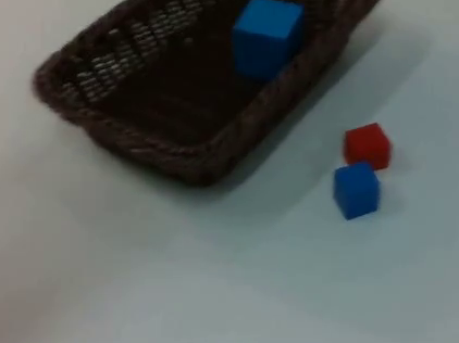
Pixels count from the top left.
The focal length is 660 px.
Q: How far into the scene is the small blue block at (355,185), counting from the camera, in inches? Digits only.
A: 19.8
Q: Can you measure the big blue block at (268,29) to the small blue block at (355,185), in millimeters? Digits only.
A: 175
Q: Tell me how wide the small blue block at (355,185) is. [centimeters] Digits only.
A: 3.8
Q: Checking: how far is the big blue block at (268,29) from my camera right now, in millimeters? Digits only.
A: 583
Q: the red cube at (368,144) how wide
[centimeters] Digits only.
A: 3.7
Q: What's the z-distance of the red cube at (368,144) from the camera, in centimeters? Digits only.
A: 53.4
